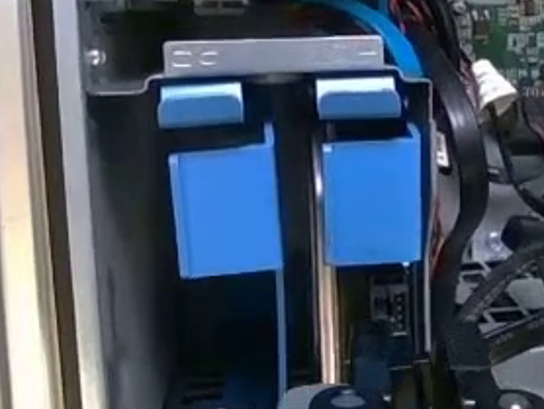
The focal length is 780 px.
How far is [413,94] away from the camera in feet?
0.516

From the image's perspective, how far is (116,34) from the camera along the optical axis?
0.546 ft

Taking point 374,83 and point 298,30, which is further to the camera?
point 298,30

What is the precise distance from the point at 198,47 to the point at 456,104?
0.232 feet

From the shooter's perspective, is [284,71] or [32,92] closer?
[284,71]

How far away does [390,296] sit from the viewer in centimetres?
16.9

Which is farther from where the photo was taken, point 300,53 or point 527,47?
point 527,47

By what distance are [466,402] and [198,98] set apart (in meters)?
0.073

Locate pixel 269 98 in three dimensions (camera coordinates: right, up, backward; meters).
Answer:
(0.000, 0.022, -0.163)

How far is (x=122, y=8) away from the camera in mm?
167

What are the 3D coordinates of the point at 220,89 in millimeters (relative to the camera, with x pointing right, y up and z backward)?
(-10, 23, -153)

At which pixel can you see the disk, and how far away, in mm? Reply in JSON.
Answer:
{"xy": [370, 192], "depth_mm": 159}

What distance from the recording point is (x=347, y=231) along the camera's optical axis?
0.160 meters

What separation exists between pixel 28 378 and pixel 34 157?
0.299 feet

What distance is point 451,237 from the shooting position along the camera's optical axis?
0.204m

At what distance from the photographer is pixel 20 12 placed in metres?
0.306

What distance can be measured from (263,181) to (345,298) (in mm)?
32

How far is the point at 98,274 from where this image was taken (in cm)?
15.4
